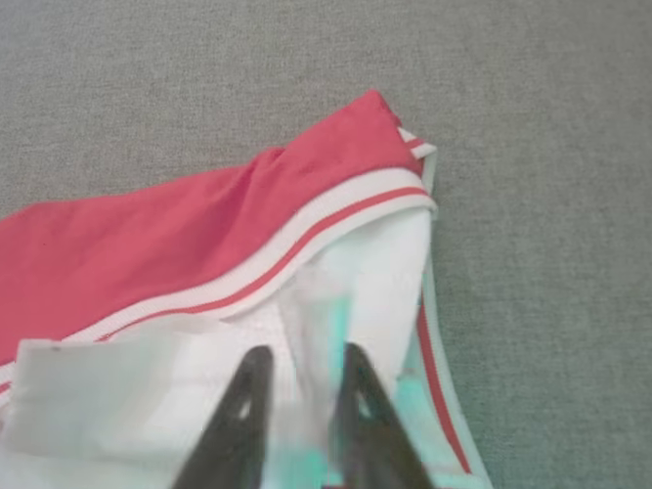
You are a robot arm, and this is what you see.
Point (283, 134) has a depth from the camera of 20 cm.
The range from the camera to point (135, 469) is 12 cm.
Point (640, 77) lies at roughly 21 cm from the camera.
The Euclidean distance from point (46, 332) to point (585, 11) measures 25 cm.
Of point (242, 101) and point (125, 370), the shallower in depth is point (125, 370).
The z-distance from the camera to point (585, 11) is 23 cm.
